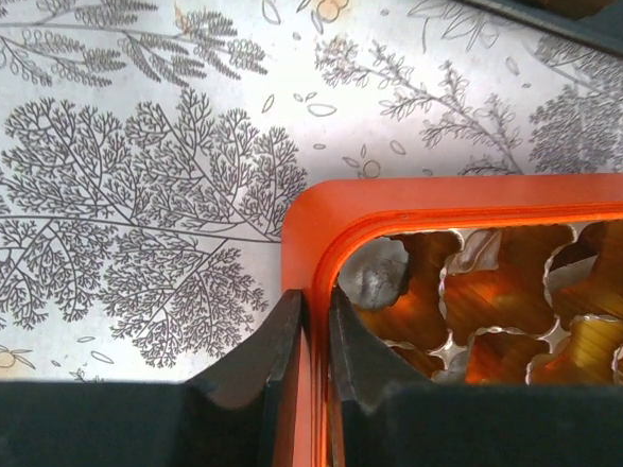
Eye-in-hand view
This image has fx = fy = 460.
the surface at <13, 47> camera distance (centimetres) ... 15
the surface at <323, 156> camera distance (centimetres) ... 18
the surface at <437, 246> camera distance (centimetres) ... 18
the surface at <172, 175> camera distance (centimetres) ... 17
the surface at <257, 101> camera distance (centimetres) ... 17
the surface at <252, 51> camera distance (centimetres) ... 17
